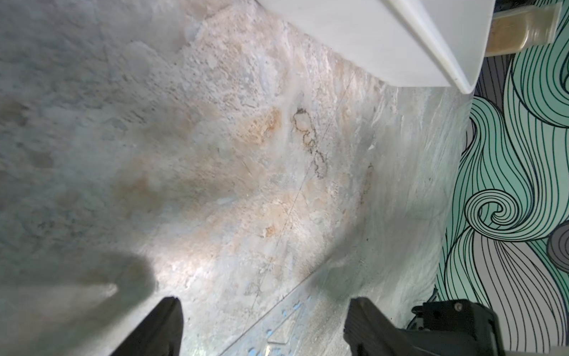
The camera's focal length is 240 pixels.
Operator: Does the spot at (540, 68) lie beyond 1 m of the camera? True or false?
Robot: false
